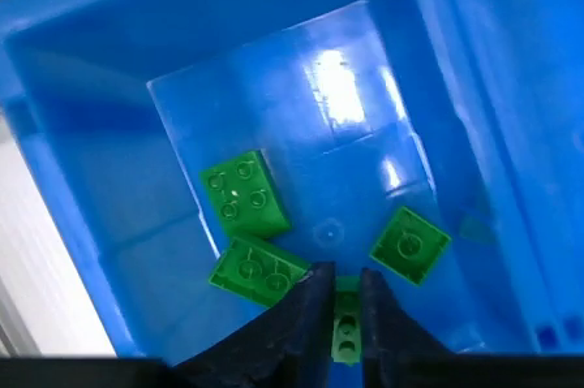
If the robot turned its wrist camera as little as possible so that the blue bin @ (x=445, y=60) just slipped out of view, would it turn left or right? Left.
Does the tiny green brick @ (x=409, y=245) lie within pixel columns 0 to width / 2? No.
